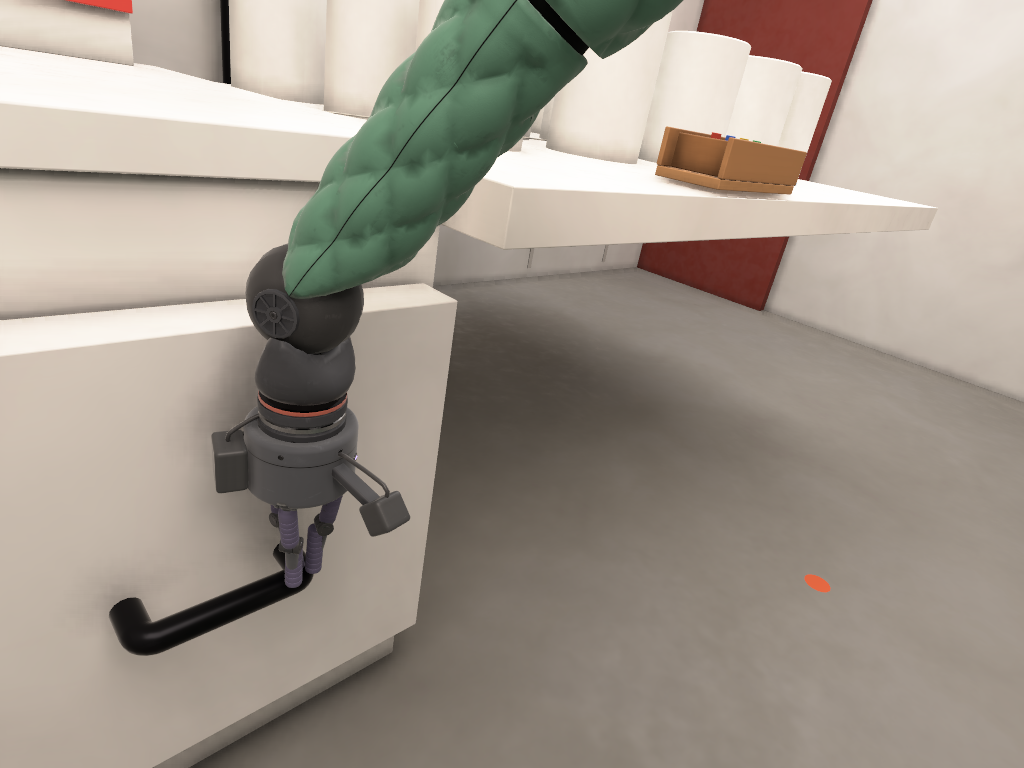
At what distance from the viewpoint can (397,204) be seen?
1.120 feet

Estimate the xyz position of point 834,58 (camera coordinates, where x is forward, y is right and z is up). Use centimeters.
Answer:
(272.3, 145.0, 146.4)

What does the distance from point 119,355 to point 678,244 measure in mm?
3349

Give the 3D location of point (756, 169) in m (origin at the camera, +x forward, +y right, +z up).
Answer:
(0.911, 0.368, 0.323)

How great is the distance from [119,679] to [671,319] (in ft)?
8.364

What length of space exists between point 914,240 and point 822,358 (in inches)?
27.10

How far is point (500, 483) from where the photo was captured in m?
1.360

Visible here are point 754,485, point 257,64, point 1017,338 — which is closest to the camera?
point 257,64

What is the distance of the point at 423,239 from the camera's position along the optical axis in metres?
0.367

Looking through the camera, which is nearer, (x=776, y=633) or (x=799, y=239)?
(x=776, y=633)

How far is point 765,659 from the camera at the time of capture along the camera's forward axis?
1.018 metres

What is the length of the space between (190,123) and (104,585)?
1.188 feet

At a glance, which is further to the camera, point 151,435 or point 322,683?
point 322,683

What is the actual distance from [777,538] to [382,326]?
1.124m

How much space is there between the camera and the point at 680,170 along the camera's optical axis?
2.947ft

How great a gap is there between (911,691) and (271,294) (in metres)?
1.174

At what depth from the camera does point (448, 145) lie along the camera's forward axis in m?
0.324

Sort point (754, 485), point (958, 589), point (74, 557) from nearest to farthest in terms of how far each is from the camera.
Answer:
point (74, 557) < point (958, 589) < point (754, 485)

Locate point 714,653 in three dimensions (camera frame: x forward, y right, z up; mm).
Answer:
(1012, 338, -450)

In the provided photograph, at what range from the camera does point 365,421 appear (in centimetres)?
59.7

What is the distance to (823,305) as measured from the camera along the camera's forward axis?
299.4 centimetres

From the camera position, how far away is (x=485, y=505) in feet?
4.190

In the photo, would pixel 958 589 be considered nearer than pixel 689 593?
No
